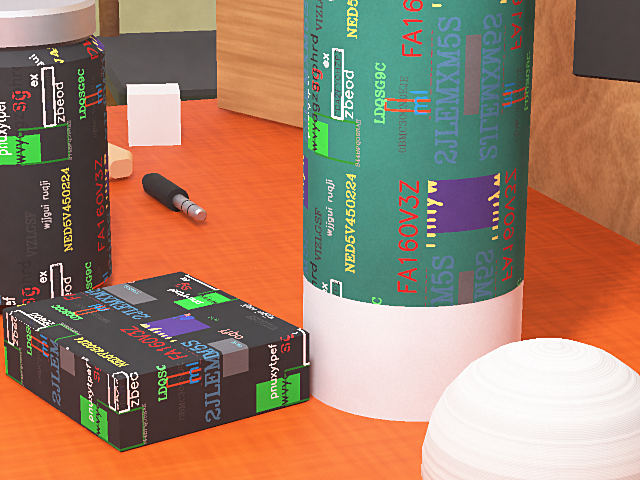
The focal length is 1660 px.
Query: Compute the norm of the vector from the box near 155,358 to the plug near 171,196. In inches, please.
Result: ~10 inches
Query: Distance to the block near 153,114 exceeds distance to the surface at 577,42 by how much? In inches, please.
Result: ~14 inches
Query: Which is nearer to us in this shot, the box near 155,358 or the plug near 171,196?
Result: The box
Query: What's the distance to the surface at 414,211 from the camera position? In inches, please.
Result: ~21 inches
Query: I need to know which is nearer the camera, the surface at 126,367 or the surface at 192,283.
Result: The surface at 126,367
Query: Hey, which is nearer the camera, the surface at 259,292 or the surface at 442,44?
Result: The surface at 442,44
